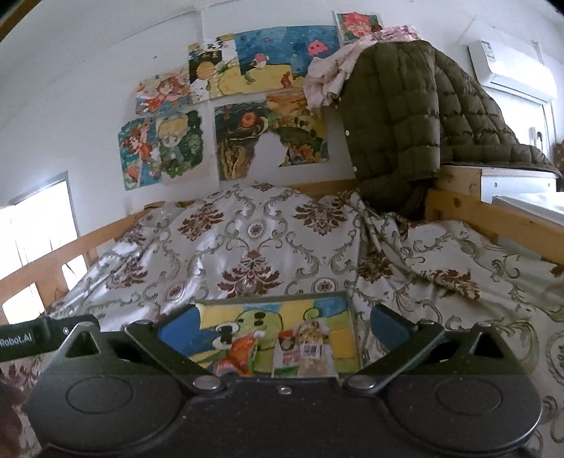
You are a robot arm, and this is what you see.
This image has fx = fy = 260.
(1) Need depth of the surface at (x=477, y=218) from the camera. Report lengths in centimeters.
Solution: 47.1 cm
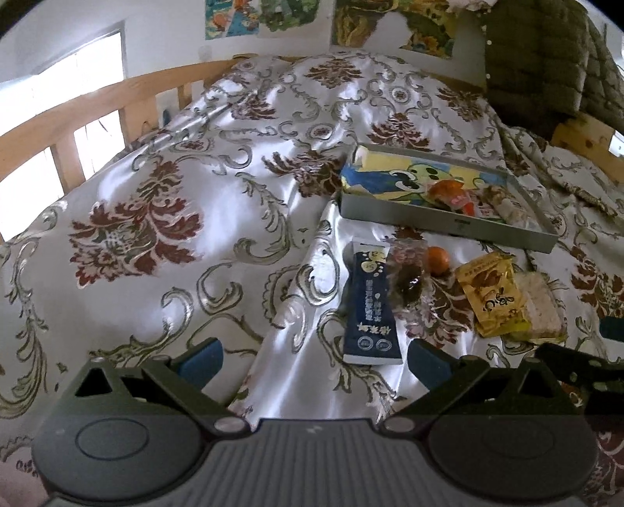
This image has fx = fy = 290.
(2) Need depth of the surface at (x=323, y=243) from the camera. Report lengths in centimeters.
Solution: 27.6 cm
